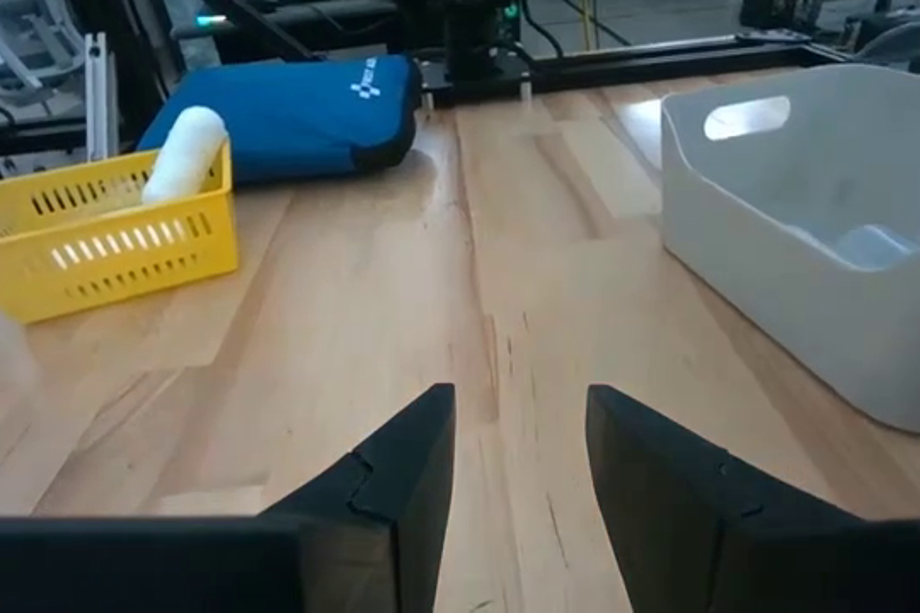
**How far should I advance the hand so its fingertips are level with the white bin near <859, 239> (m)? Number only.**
0.169

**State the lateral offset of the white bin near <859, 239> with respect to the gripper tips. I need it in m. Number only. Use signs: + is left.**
-0.177

